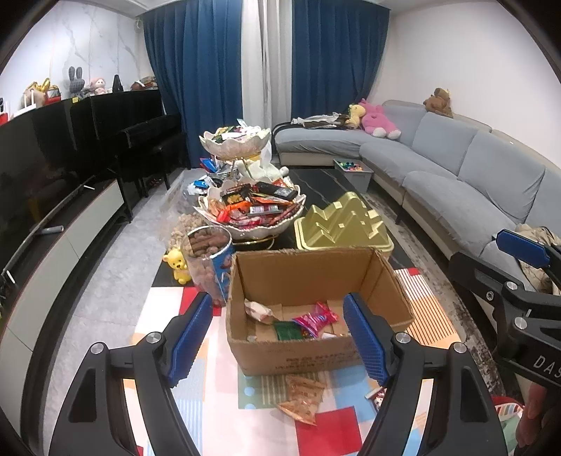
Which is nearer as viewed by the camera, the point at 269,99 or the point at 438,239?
the point at 438,239

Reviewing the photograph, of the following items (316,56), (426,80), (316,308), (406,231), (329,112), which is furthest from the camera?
(329,112)

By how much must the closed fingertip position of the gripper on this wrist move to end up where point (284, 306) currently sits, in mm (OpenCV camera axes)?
(12, 99, 280)

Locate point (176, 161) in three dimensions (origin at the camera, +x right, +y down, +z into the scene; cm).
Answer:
(-111.0, -84.2, 205.5)

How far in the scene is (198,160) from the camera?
235.1cm

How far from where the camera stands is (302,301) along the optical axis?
40.4 cm

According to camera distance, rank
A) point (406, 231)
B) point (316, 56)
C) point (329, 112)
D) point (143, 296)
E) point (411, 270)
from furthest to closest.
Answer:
point (329, 112) → point (316, 56) → point (406, 231) → point (143, 296) → point (411, 270)

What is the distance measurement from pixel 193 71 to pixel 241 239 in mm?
2425

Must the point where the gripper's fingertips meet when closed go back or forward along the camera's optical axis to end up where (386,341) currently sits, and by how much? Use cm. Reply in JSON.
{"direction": "back", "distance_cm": 5.8}

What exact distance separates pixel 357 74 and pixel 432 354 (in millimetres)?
2919

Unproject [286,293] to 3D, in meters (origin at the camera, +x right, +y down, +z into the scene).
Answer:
(0.015, 0.100, 0.386)

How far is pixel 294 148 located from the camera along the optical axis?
1760 millimetres

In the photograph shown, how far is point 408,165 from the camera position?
3.851ft

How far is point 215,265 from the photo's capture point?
35.4cm

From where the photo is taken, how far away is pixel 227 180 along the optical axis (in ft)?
2.081

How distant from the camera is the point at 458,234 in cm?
73.2

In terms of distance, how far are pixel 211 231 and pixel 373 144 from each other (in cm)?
170.3

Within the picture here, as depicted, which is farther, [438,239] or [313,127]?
[313,127]

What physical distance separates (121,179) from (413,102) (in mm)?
3065

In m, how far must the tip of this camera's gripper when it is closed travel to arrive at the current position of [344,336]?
0.141

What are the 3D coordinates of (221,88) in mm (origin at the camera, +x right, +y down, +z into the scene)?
(-625, -1658, 1914)

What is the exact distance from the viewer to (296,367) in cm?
27.8

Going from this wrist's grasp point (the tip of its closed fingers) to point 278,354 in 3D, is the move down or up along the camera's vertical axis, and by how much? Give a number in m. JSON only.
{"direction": "down", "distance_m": 0.106}

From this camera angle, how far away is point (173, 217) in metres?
0.482

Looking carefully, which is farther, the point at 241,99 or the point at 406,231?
the point at 241,99

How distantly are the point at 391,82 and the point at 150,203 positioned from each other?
3.204 meters

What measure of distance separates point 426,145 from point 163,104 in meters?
2.946
